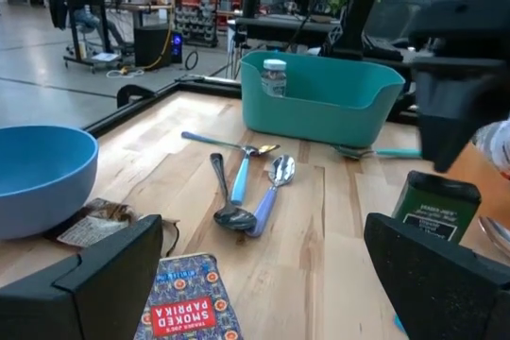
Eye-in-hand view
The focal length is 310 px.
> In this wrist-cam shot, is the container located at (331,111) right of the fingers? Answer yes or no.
yes
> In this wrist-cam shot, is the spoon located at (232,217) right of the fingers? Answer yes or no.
no
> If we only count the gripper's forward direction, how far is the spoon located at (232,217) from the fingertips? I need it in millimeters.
Estimated 185 mm.
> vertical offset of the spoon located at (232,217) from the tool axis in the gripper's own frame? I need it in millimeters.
It's 95 mm down in the gripper's frame.
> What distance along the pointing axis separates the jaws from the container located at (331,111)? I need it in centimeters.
38.1 cm from the fingertips.
